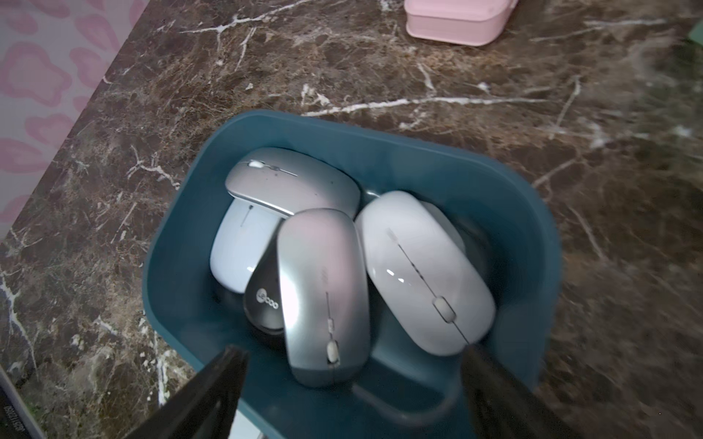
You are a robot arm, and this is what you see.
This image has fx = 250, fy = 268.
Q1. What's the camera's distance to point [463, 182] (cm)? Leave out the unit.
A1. 14.9

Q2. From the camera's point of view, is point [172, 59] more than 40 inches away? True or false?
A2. False.

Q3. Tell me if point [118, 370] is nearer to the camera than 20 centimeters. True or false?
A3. False.

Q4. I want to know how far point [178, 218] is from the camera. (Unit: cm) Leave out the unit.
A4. 19.9

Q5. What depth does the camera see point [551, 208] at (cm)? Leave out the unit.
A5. 17.0

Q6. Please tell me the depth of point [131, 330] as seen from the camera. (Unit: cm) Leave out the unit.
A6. 26.0

